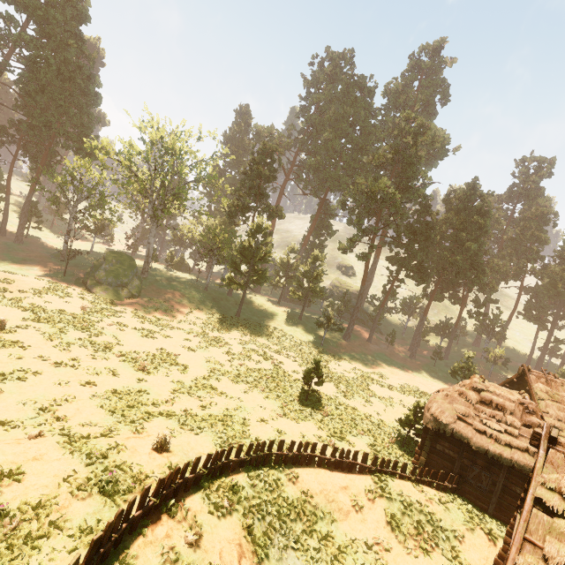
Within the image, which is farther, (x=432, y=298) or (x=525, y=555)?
(x=432, y=298)

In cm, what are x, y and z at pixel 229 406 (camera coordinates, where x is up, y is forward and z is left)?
(-794, 1809, 336)

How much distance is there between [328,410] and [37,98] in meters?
50.7

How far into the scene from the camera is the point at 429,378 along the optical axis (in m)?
42.0

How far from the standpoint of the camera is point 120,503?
28.1 feet

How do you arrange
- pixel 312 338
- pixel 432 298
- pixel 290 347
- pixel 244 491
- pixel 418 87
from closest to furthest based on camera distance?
pixel 244 491, pixel 290 347, pixel 312 338, pixel 432 298, pixel 418 87

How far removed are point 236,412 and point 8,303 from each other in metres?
19.5

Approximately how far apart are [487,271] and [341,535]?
4595 centimetres

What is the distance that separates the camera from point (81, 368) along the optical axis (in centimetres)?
1695

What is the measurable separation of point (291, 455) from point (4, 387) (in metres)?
13.9

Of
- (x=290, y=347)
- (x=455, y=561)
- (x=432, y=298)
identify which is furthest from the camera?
(x=432, y=298)

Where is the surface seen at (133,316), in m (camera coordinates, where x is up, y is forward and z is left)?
(-3.51, 29.20, 15.38)

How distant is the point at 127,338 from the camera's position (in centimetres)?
2366

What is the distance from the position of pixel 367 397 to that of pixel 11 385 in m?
25.2

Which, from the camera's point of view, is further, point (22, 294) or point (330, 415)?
point (22, 294)

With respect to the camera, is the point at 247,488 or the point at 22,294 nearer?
the point at 247,488

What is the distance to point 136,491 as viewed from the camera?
9328 millimetres

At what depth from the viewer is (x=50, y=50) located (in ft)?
127

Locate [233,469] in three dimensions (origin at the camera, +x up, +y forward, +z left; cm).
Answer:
(-819, 1240, 215)

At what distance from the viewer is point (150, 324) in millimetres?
28938

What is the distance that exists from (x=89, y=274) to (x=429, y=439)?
38.5 metres

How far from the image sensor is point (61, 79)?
36.9 m

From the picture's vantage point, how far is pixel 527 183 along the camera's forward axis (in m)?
57.6
